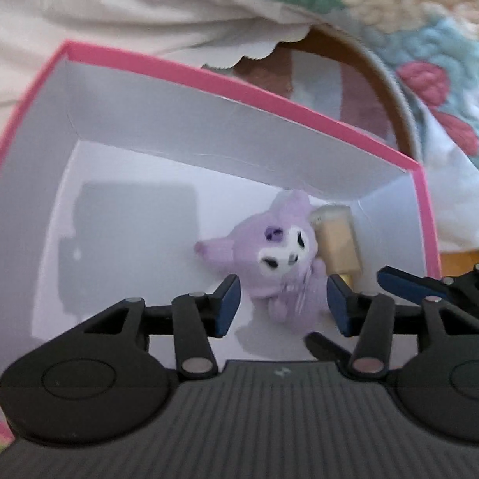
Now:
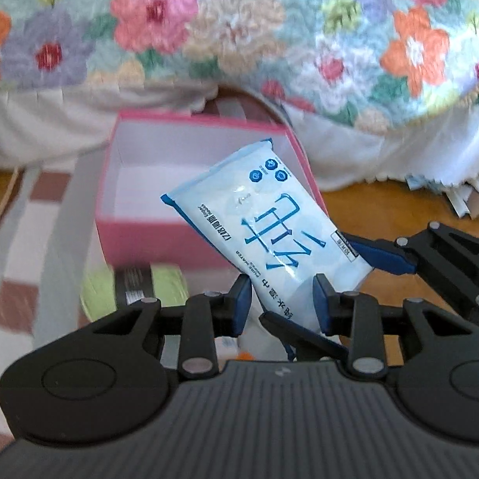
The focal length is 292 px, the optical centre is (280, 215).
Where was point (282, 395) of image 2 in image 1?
on the gripper
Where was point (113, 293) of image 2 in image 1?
out of view
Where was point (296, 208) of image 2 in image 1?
out of view
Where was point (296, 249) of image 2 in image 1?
out of view
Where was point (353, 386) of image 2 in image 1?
on the gripper
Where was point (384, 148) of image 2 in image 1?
out of view
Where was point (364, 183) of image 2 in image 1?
hidden
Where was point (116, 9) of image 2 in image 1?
out of view
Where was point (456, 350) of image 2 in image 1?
on the gripper
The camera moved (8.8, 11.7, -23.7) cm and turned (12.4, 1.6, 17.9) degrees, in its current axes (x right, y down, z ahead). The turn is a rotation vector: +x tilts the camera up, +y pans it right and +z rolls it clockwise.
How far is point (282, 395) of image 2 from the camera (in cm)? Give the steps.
Match in image 1: it moves with the camera, so can't triangulate
Depth by eye ≈ 5.2 cm
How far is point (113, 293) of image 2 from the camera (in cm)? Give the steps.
Match in image 1: out of view, so can't triangulate
Depth by eye ≈ 24.3 cm
